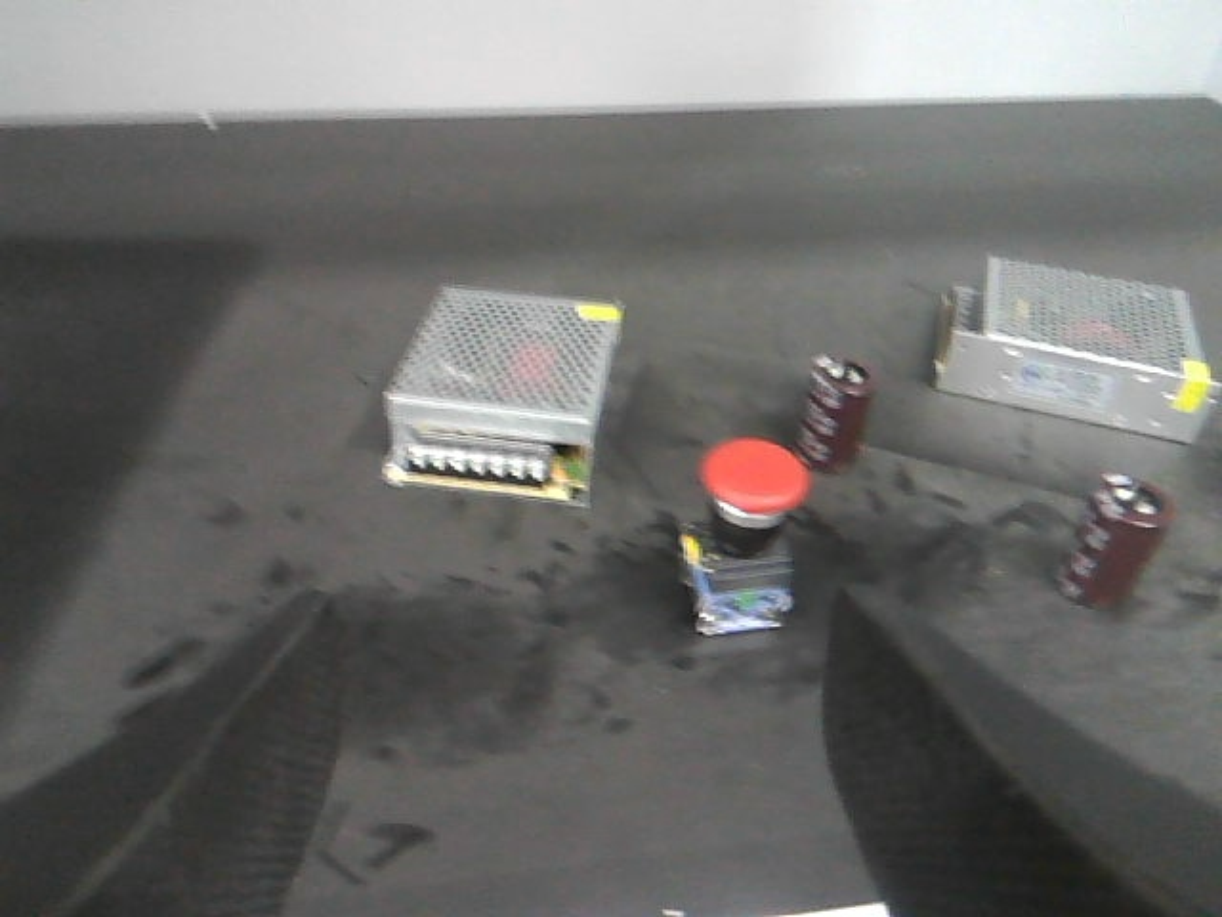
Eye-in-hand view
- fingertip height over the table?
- To bring its tips level with the table, the hand must descend 20.5 cm.
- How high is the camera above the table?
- The lens's height over the table is 30.1 cm.
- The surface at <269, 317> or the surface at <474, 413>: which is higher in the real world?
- Of the surface at <269, 317> and the surface at <474, 413>, the surface at <474, 413> is higher.
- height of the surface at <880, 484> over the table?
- Measured up from the table, the surface at <880, 484> is at 0.0 cm.
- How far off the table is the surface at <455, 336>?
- Relative to the table, the height of the surface at <455, 336> is 4.0 cm.
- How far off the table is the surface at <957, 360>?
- Relative to the table, the height of the surface at <957, 360> is 2.2 cm.
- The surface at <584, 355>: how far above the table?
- Measured up from the table, the surface at <584, 355> is at 3.8 cm.
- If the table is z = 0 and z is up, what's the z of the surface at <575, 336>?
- Relative to the table, the height of the surface at <575, 336> is 3.8 cm.
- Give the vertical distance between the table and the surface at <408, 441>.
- The surface at <408, 441> is 2.0 cm above the table.
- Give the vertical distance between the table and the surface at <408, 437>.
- The surface at <408, 437> is 2.2 cm above the table.
